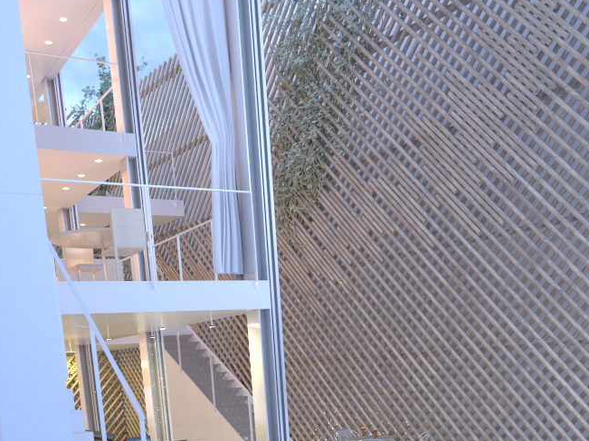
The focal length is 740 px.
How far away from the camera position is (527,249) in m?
6.77

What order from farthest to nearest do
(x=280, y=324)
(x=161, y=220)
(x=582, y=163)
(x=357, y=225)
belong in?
(x=161, y=220), (x=357, y=225), (x=582, y=163), (x=280, y=324)

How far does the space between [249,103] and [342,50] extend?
2.13 m

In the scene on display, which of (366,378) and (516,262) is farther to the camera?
(366,378)

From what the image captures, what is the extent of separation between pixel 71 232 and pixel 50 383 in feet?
8.61

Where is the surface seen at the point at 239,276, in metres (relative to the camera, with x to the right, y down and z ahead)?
(-0.34, 0.33, 4.81)

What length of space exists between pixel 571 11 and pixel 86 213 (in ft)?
16.2

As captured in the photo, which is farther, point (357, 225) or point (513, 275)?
point (357, 225)

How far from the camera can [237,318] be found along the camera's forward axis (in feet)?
26.0

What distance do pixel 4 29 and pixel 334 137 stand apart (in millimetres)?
4828

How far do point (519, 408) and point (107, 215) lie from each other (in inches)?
185

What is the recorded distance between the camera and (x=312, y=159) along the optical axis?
689 cm

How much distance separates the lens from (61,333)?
342cm

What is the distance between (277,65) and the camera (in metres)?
7.39

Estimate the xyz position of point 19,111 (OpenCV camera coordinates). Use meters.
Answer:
(-0.72, -0.26, 2.18)

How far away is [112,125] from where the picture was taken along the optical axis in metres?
10.2

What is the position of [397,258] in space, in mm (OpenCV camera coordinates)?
(812, 290, 6222)

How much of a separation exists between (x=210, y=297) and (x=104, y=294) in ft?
2.07

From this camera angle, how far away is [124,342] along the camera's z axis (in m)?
8.12

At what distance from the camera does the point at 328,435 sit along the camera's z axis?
6.68 meters

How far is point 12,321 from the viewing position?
6.68ft

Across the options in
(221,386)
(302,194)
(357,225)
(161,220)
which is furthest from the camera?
(161,220)

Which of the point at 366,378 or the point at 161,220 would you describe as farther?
the point at 161,220
